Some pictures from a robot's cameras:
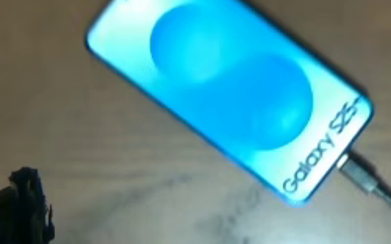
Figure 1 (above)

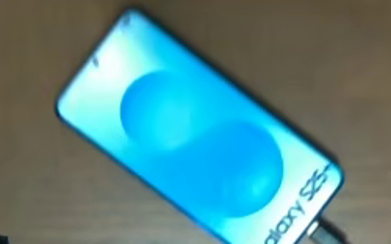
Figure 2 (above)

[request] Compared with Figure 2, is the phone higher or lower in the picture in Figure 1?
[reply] higher
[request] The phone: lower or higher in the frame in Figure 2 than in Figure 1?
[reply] lower
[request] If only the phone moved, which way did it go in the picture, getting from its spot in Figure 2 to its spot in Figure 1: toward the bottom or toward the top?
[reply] toward the top
